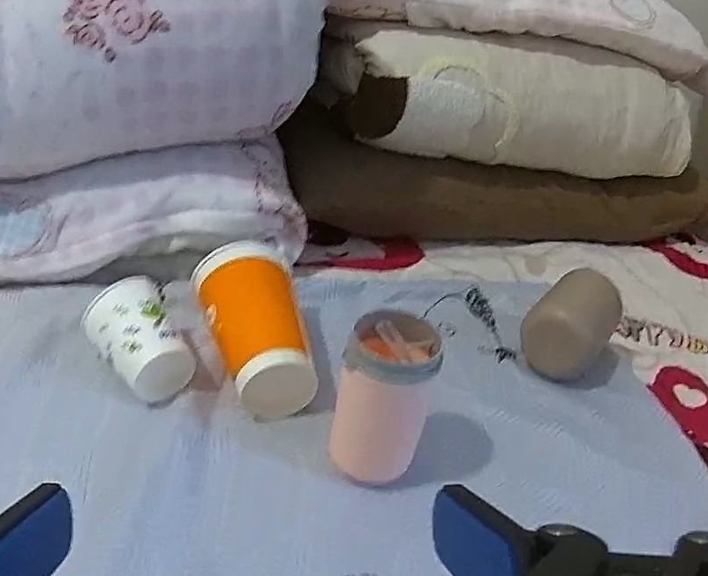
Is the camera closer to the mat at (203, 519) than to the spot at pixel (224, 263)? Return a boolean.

True

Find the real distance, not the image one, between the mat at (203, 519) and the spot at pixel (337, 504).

Approximately 9.1 cm.

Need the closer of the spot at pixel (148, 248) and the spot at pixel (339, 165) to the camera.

The spot at pixel (148, 248).

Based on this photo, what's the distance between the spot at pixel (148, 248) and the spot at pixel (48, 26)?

Approximately 22.5 cm.

